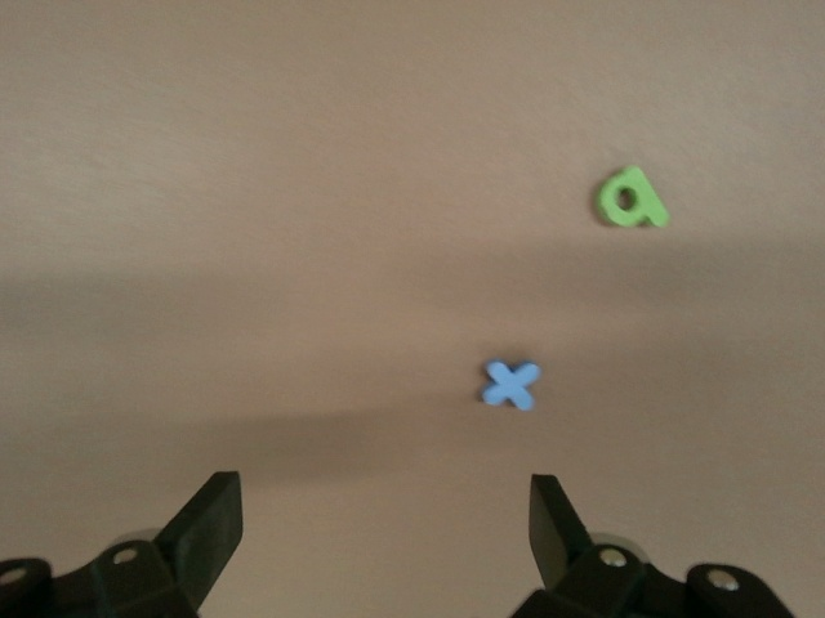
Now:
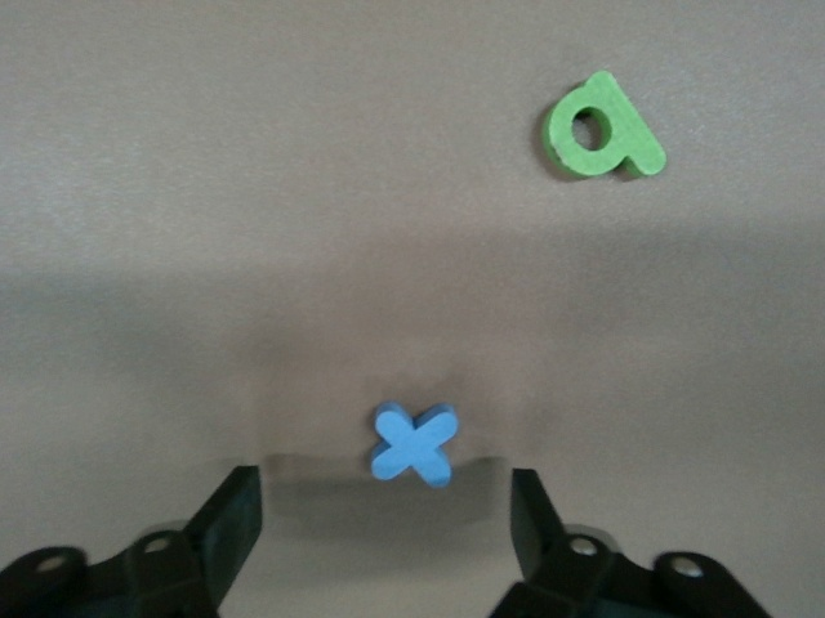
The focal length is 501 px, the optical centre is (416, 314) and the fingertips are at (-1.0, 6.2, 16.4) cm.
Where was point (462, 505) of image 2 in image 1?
[541, 423]
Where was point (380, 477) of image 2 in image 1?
[489, 403]
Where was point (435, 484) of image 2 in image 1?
[523, 409]
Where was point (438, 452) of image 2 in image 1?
[526, 389]
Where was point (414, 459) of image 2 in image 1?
[510, 392]
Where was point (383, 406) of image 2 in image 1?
[491, 359]
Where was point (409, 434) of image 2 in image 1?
[508, 376]
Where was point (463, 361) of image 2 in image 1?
[542, 333]
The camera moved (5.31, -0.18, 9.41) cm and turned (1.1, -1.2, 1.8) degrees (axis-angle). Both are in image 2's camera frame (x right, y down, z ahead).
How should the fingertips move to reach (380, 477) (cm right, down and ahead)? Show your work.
Match in image 1: (489, 403)
Lens distortion: small
With the camera's turn undone = (489, 403) rotated by (-1.1, 1.2, -1.8) degrees = (503, 411)
Disparity in x = 503 - 380 = 123 px
Pixels from centre = 503 - 416 = 87 px
Depth = (focal length * move right - pixels from centre * move ahead) / disparity = (501 * 5.31 - 87 * 9.41) / 123 = (2660.31 - 818.67) / 123 = 1841.64 / 123 = 15.0 cm
Right of the camera = (x - centre x) * depth / focal length = (380 - 416) * 15.0 / 501 = -1.1 cm
Down from the camera = (y - centre y) * depth / focal length = (477 - 314) * 15.0 / 501 = 4.9 cm
From the fingertips = (right, down, depth) - fingertips = (-1.1, 4.9, 15.0) - (-1.0, 6.2, 16.4) = (-0.1, -1.3, -1.4) cm
Between the fingers? maybe
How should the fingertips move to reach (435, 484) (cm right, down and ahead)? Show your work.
Match in image 1: (523, 409)
Lens distortion: small
With the camera's turn undone = (523, 409) rotated by (-1.1, 1.2, -1.8) degrees = (538, 416)
Disparity in x = 538 - 435 = 103 px
Pixels from centre = 538 - 416 = 122 px
Depth = (focal length * move right - pixels from centre * move ahead) / disparity = (501 * 5.31 - 122 * 9.41) / 103 = (2660.31 - 1148.02) / 103 = 1512.29 / 103 = 14.7 cm
Right of the camera = (x - centre x) * depth / focal length = (435 - 416) * 14.7 / 501 = 0.6 cm
Down from the camera = (y - centre y) * depth / focal length = (484 - 314) * 14.7 / 501 = 5.0 cm
From the fingertips = (right, down, depth) - fingertips = (0.6, 5.0, 14.7) - (-1.0, 6.2, 16.4) = (1.6, -1.2, -1.7) cm
Between the fingers? maybe
